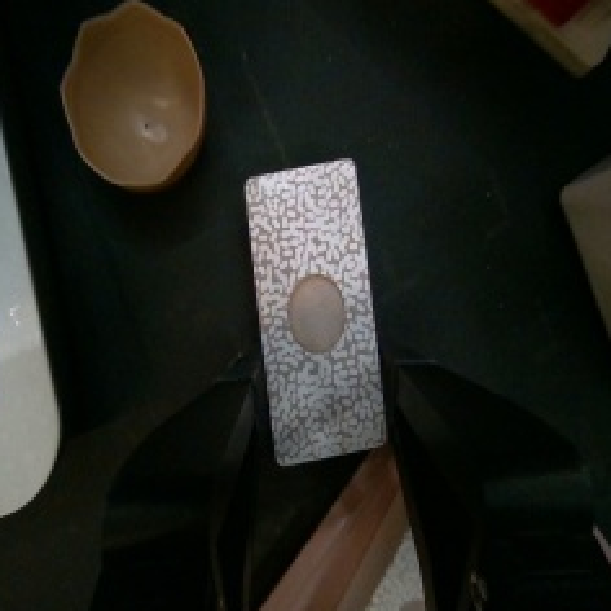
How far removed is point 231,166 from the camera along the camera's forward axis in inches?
5.92

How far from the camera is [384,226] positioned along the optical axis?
0.505 ft

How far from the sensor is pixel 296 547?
0.484ft

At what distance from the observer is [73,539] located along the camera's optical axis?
0.144m

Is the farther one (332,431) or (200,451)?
(332,431)

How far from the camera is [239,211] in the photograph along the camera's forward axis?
15.0 cm

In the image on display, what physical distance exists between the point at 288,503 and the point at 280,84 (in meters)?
0.117

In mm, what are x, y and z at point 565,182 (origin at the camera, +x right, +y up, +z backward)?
(102, 36, -160)

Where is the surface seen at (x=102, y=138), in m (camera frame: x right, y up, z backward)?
(-0.066, 0.041, -0.131)

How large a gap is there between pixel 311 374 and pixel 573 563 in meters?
0.072

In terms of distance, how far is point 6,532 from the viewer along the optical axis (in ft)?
0.468

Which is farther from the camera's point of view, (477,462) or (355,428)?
(355,428)

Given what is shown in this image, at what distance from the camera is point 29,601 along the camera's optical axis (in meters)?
0.142

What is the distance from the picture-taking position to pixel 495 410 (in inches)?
3.51

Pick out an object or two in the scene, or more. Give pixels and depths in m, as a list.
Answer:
- tan bowl (133, 97): 0.138 m
- rice packet (314, 314): 0.123 m
- desk (462, 216): 0.156 m

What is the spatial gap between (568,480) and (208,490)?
0.064 meters

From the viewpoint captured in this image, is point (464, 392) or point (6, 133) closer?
point (464, 392)

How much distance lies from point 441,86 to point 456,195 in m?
0.032
